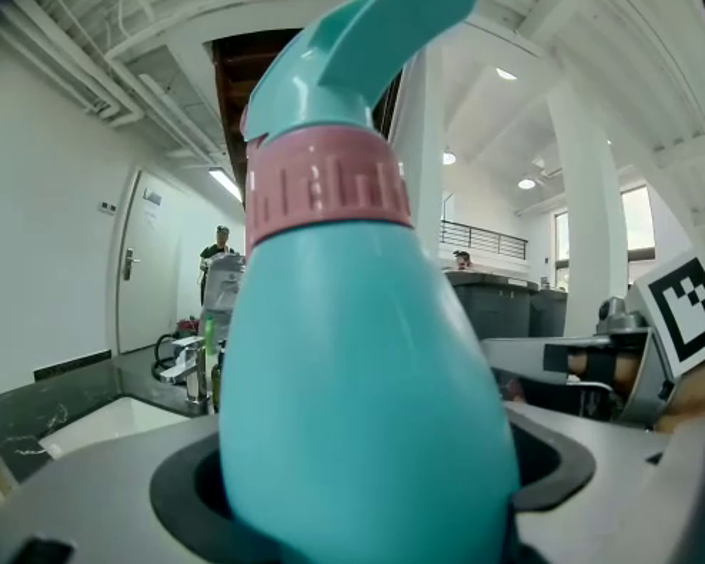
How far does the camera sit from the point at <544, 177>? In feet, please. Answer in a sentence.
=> The z-distance from the camera to the point at <544, 177> is 16 ft.
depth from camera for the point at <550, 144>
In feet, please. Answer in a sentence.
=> The depth of the point at <550, 144> is 13 ft.
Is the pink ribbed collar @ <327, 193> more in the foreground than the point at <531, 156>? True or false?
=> True.
